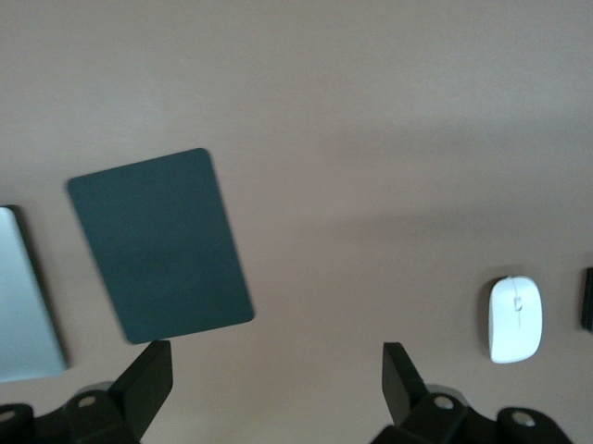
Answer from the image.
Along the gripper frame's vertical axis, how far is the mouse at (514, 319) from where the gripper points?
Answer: It's 0.068 m down.
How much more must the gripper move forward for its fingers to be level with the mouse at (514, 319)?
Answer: Still 0.245 m.
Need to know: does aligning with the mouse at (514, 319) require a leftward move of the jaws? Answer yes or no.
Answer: no
